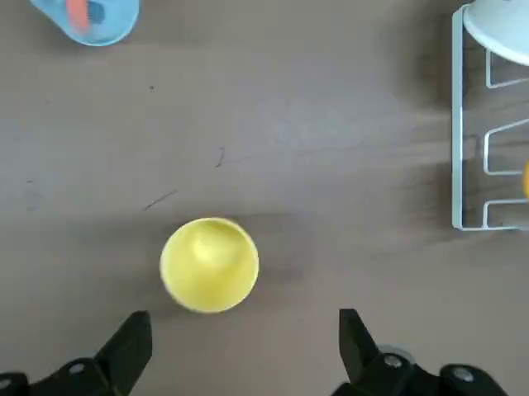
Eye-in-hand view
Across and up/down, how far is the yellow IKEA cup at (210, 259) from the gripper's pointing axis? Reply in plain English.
The alignment correction needed for the yellow IKEA cup at (210, 259) in the gripper frame is 4.9 cm left and 2.8 cm down.

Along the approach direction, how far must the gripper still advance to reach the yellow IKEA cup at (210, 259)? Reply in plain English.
Approx. 17.3 cm.

